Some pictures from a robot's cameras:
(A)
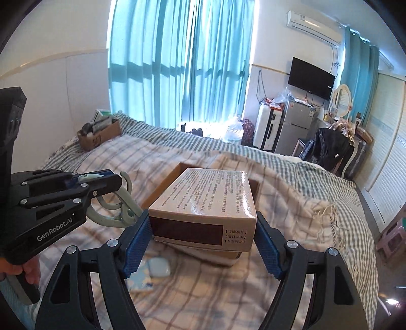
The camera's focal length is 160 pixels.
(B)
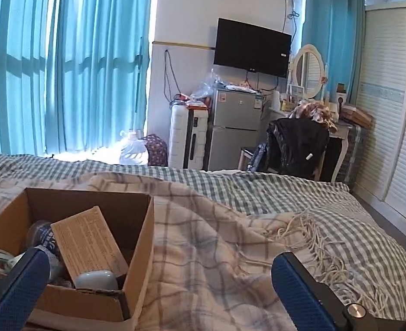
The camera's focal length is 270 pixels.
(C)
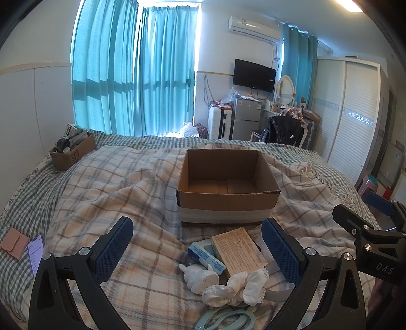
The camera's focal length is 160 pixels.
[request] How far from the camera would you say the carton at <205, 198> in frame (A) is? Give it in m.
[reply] 0.12 metres
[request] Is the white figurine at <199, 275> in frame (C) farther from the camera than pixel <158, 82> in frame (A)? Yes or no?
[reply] No
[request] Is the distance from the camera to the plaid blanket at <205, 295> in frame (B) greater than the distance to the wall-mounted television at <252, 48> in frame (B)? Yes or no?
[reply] No
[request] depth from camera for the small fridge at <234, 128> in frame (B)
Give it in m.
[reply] 2.16 metres
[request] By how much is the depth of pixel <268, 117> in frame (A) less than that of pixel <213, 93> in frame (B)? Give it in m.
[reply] 0.37 metres
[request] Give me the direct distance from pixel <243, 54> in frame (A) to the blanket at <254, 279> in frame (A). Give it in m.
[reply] 2.53 metres
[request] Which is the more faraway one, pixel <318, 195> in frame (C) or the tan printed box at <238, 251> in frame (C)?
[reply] Pixel <318, 195> in frame (C)
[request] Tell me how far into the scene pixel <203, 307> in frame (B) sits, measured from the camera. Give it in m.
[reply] 0.30 metres
